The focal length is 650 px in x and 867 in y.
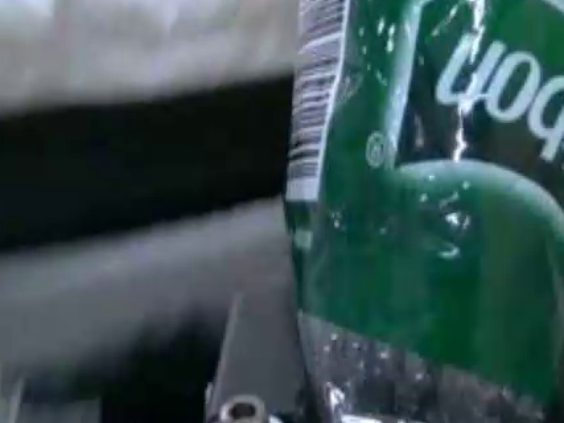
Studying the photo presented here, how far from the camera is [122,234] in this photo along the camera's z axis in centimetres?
77.1

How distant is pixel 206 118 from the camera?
791mm

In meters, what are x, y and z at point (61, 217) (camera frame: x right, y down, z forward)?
(-0.241, 0.007, 0.732)

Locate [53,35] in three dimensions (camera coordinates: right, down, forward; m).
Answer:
(-0.216, -0.124, 0.646)

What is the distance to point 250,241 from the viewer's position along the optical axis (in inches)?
32.23

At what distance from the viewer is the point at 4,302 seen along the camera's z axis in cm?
70.1

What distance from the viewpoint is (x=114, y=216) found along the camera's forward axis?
76.0cm

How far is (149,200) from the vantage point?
0.78 m

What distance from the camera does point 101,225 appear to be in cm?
75.5

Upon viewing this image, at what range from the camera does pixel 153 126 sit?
0.76m

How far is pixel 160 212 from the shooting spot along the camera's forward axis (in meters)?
0.79

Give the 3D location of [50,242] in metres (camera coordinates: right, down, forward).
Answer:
(-0.253, 0.028, 0.732)
